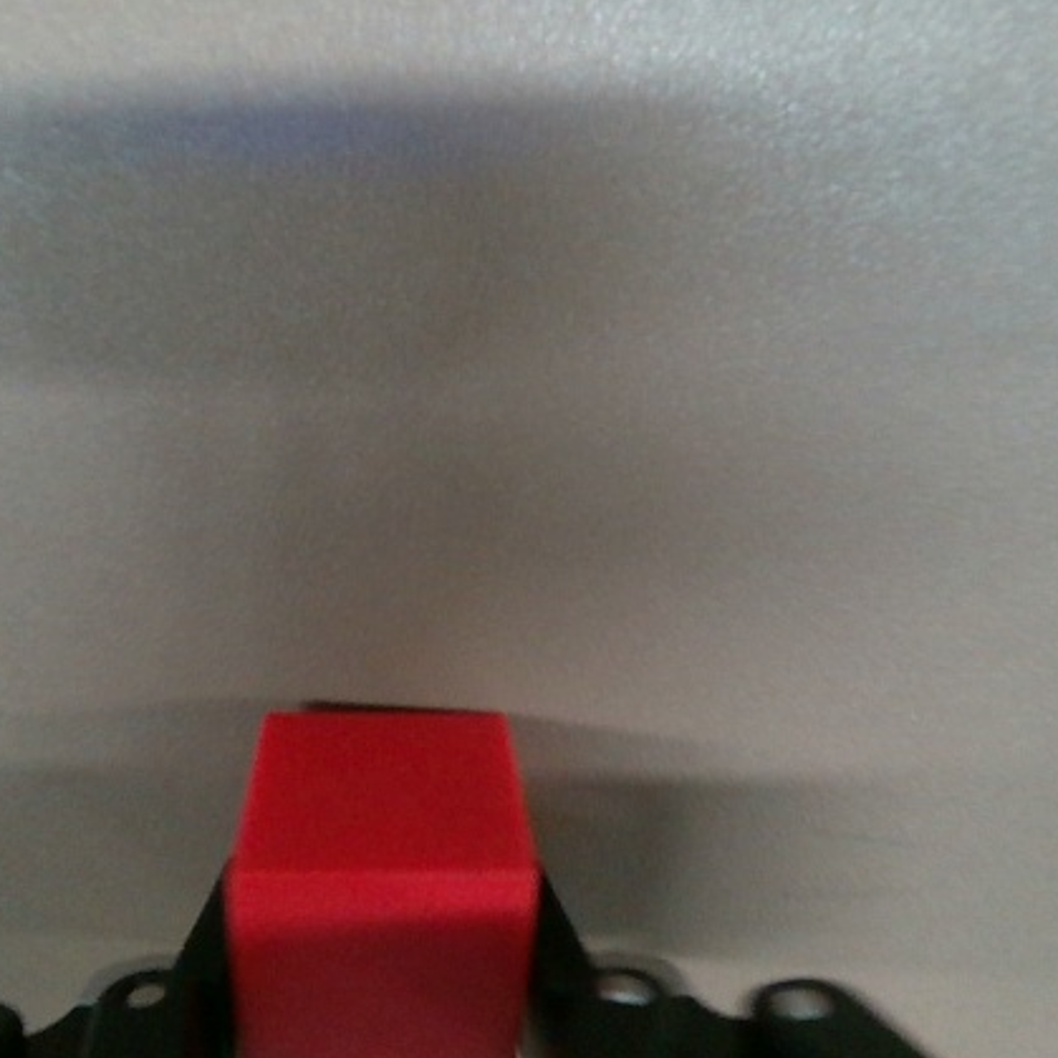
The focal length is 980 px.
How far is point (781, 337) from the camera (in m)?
0.120
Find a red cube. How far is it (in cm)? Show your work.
Pixel: (382, 872)
Opposite edges: (225, 900), (536, 900)
Span in the image = 536 - 225 = 311 px
Real span ≈ 3.7 cm
Depth = focal length · real span / span in the image = 980 · 3.7 / 311 = 11.7 cm
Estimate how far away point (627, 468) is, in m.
0.128
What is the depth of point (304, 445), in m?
0.130
